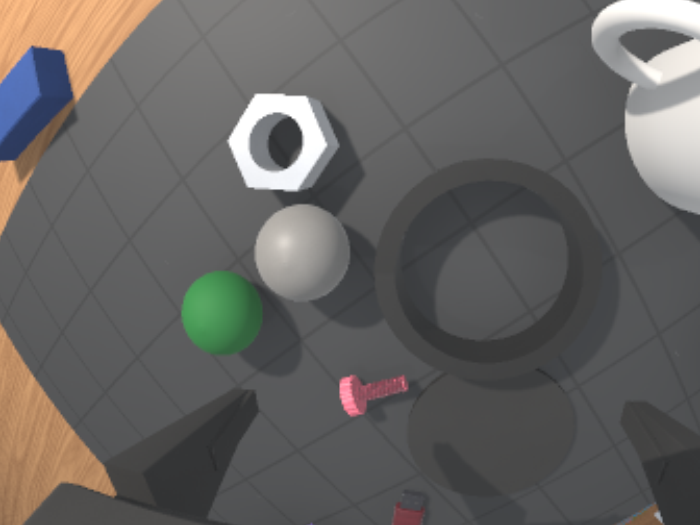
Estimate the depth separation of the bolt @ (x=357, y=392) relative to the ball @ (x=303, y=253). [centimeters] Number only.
4.0
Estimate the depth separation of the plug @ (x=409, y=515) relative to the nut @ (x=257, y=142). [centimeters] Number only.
3.9
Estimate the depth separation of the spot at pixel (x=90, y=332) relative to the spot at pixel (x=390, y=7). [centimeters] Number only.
8.0
